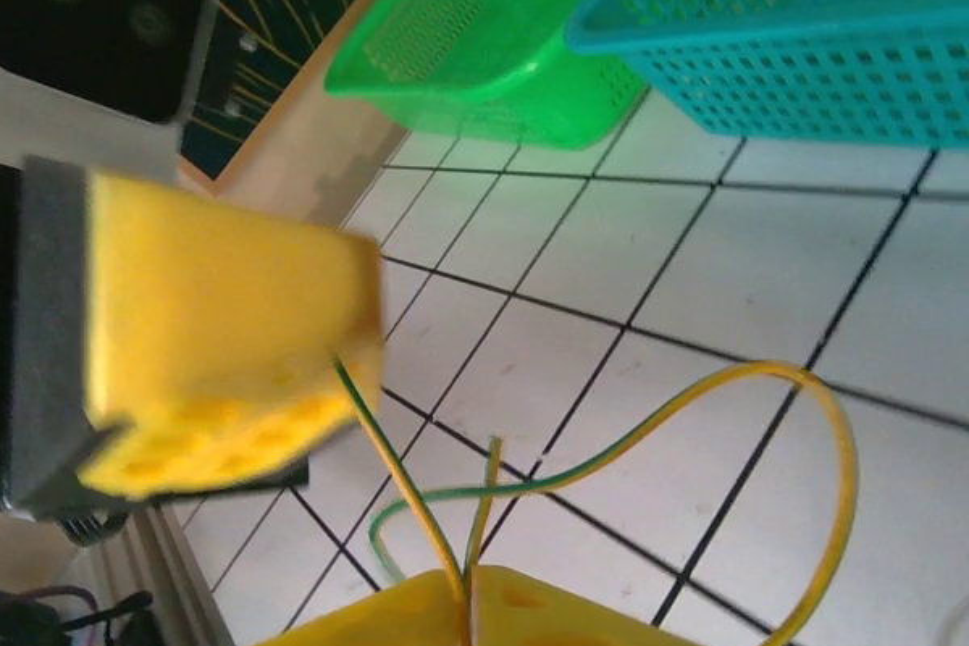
Per the wrist feed, pointing the jaws at the teal basket at pixel (848, 57) needs a move up.
Relative to my fingers, the teal basket at pixel (848, 57) is on my right.
The teal basket at pixel (848, 57) sits 250 millimeters from the camera.
